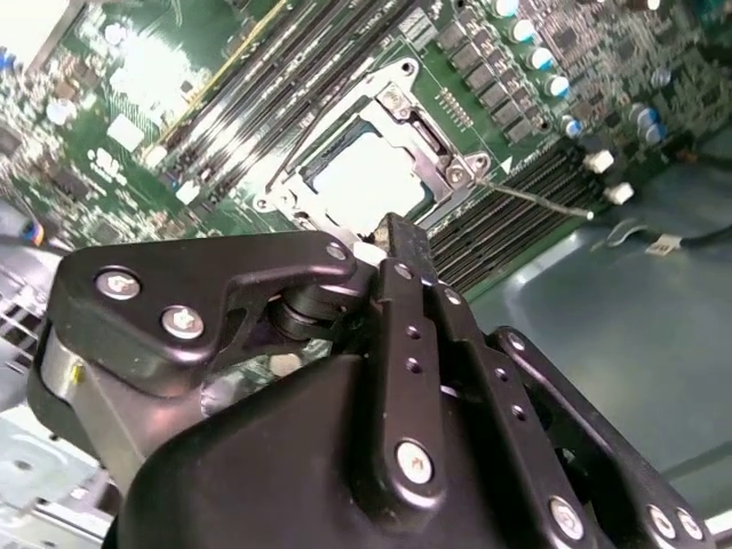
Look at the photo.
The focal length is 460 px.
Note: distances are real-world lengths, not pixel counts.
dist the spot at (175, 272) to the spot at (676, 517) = 10.4 cm.
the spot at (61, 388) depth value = 7.6 cm.
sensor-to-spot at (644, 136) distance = 20.7 cm.
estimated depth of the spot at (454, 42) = 18.9 cm.
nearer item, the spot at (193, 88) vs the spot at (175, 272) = The spot at (175, 272).
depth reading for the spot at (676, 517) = 8.4 cm.
